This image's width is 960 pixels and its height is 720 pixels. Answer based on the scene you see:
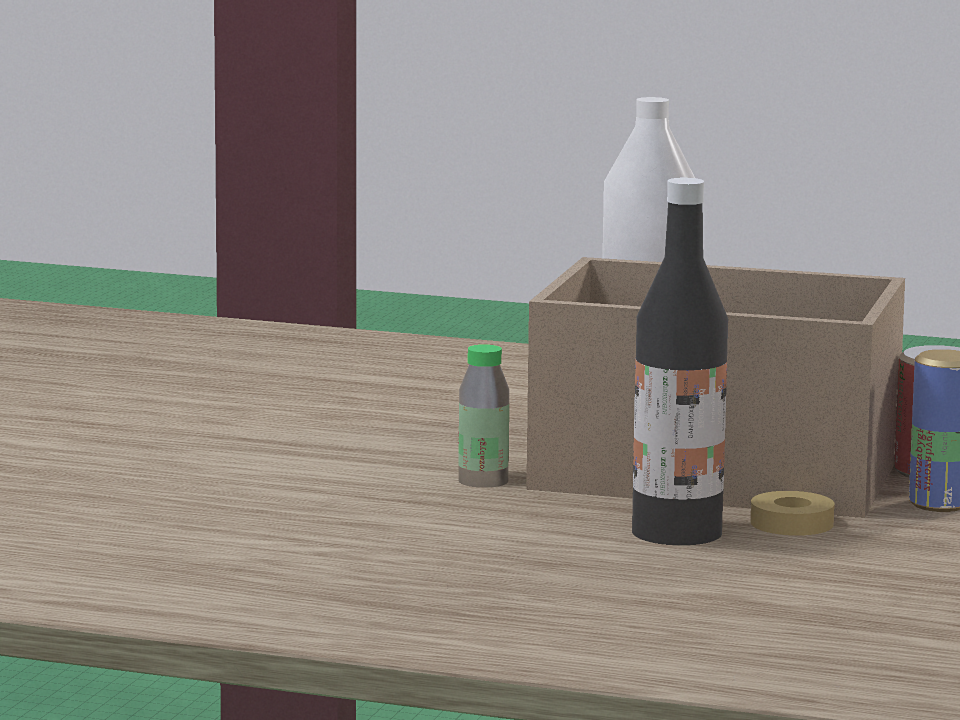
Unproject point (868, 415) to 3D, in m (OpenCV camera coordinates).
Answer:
(0.331, 0.047, 2.742)

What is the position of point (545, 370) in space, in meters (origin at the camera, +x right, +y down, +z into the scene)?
(0.057, 0.009, 2.810)

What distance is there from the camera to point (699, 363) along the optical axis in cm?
264.4

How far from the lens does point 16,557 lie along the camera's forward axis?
2627mm

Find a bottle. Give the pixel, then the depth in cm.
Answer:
[484,420], 283.0 cm

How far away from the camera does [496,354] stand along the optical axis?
282.7 centimetres

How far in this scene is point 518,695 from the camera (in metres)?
2.343

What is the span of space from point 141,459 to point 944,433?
2.378 feet

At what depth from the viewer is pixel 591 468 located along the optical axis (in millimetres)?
2819

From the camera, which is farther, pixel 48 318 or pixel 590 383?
pixel 48 318

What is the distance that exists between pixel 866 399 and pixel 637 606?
1.122ft

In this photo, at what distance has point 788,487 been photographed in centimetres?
277.5

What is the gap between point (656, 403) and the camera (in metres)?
2.657

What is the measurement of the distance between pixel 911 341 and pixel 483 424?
4668 mm

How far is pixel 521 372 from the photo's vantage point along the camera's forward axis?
3261 mm

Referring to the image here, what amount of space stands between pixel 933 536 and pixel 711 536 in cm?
19.0

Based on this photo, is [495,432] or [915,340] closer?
[495,432]

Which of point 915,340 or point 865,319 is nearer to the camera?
point 865,319
